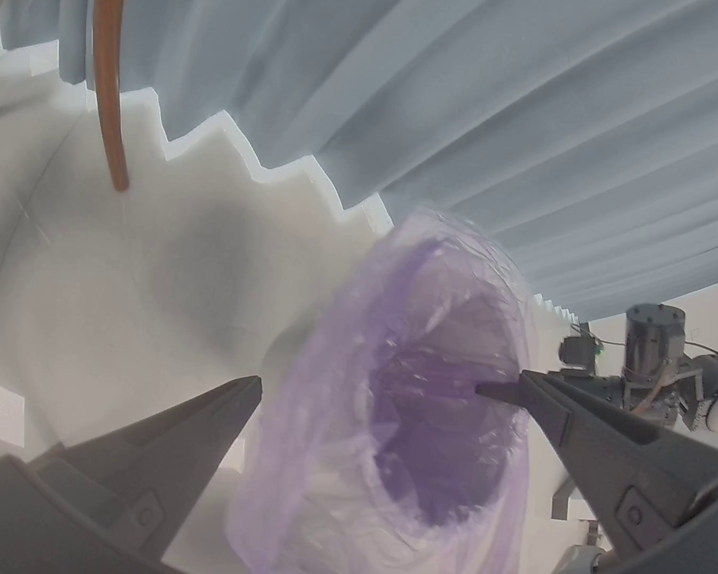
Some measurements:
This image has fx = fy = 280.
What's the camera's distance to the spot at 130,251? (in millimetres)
I'd estimate 368 mm.
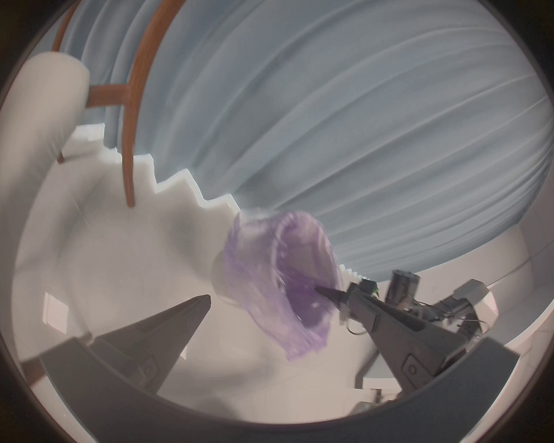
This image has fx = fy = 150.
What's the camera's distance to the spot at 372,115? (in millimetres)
I'd estimate 298 mm.
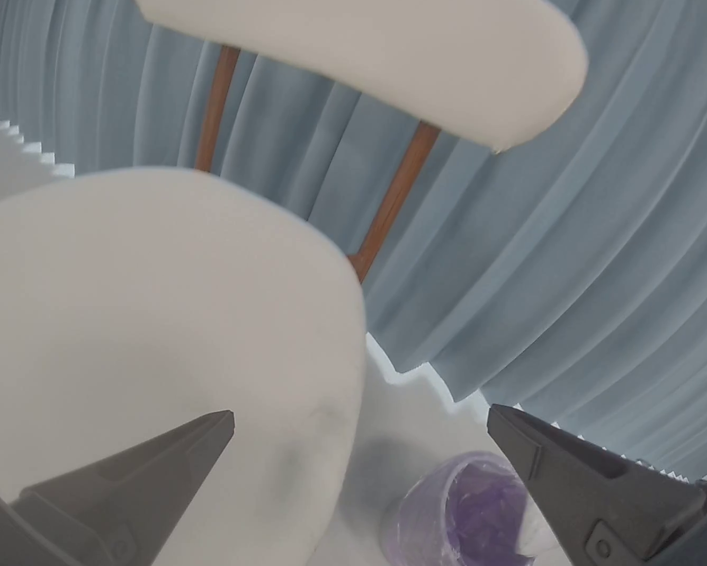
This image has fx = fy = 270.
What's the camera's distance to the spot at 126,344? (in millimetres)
I'd estimate 144 mm.
